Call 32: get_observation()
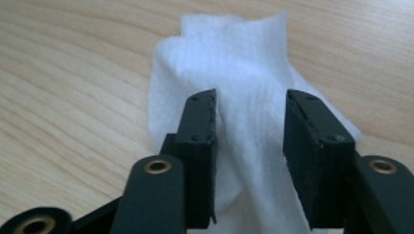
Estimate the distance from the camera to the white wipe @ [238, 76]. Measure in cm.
~12.6 cm

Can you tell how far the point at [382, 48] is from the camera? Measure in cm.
~14.9 cm

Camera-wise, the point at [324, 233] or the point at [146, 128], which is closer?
the point at [324, 233]

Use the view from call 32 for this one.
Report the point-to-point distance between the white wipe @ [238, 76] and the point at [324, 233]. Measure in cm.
~6.4 cm

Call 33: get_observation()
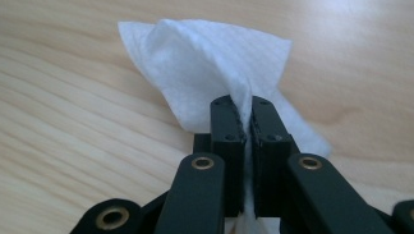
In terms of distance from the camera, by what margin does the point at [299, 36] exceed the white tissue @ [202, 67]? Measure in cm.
~4.5 cm

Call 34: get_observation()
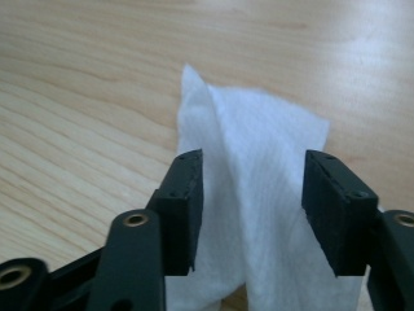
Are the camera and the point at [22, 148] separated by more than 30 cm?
no

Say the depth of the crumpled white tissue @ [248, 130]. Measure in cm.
~12.1 cm

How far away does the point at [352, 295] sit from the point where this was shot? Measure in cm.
~7.8 cm

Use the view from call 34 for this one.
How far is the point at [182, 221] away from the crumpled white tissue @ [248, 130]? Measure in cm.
~6.2 cm

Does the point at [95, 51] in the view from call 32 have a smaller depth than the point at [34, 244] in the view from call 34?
no

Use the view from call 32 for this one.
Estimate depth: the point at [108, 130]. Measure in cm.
~14.4 cm

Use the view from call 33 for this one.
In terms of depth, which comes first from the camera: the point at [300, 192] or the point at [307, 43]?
the point at [300, 192]

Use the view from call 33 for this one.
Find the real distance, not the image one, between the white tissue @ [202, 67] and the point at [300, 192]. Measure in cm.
~6.4 cm

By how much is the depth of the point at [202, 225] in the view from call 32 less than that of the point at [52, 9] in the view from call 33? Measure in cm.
9.7 cm

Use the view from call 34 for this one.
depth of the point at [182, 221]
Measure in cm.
~7.1 cm

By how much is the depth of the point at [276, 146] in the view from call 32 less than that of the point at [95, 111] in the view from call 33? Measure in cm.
2.5 cm

